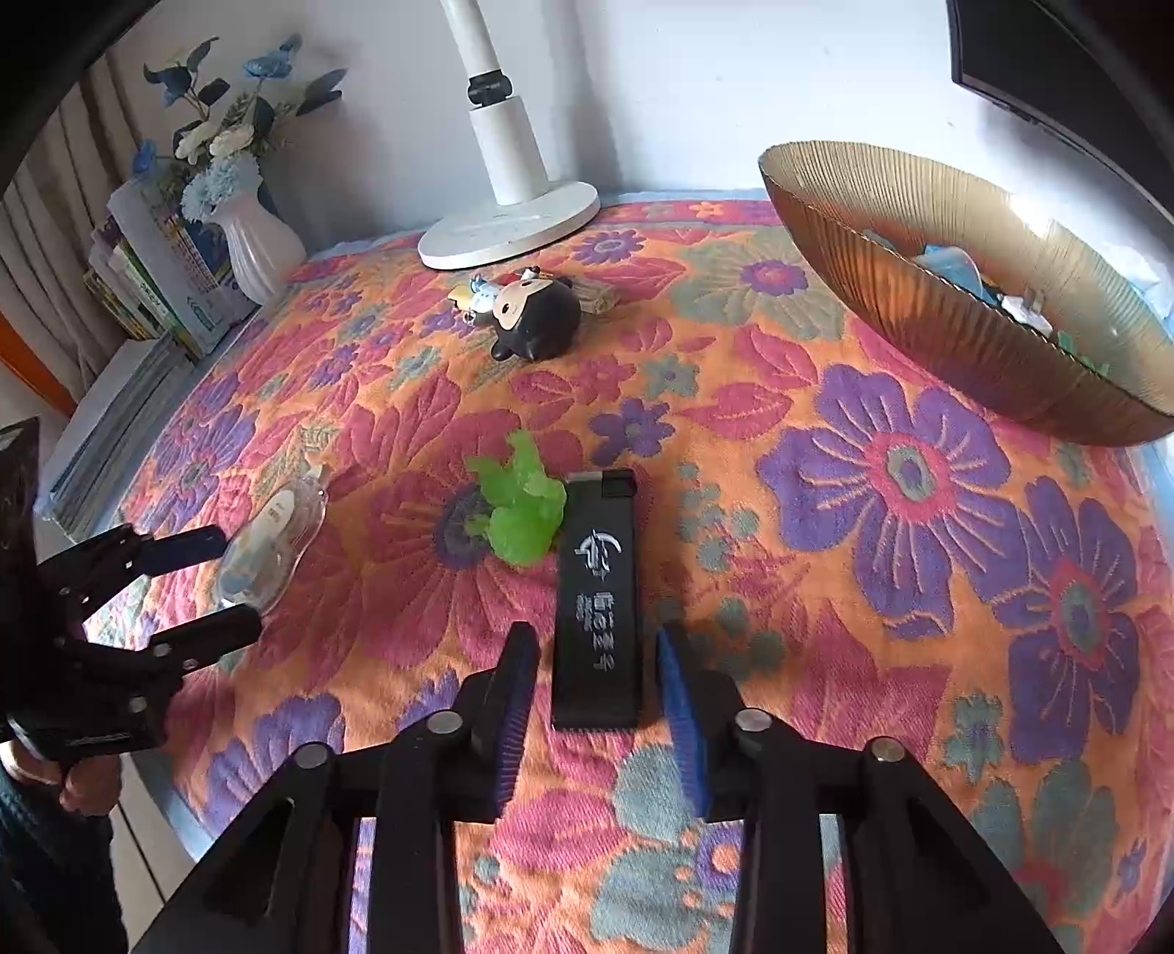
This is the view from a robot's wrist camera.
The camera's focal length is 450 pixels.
How wide do my fingers need to spread to hold the black lighter? Answer in cm.
Answer: 2.1cm
What depth does the camera see the black lighter at?
A) 5.5cm
B) 11.9cm
Answer: B) 11.9cm
